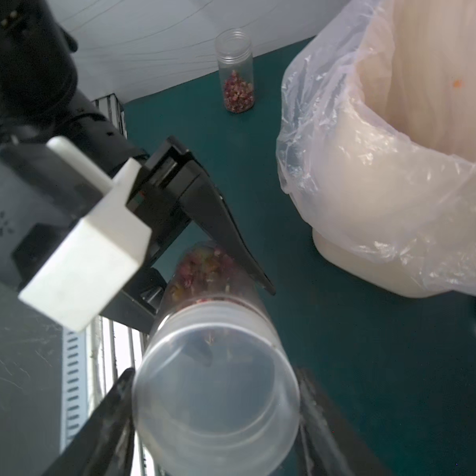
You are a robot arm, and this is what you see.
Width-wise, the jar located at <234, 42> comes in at 2.5in.
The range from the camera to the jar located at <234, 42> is 18.7in.
